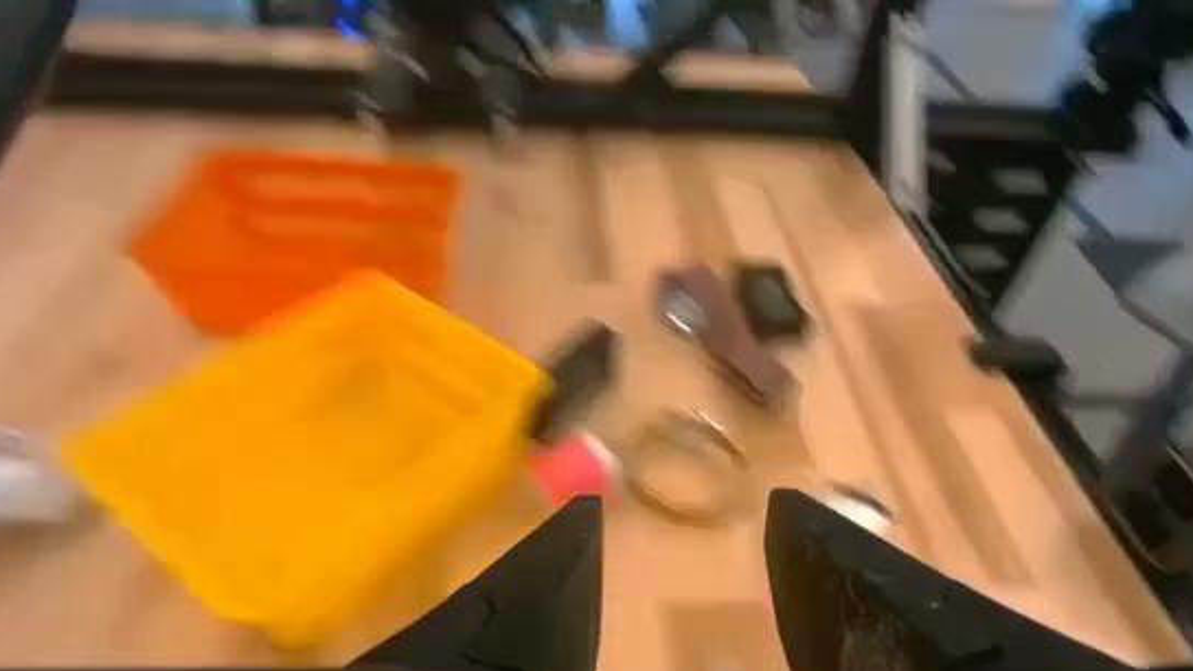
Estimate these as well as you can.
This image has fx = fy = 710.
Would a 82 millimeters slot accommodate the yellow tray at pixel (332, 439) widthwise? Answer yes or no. No
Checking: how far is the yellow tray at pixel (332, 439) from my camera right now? 345 millimeters
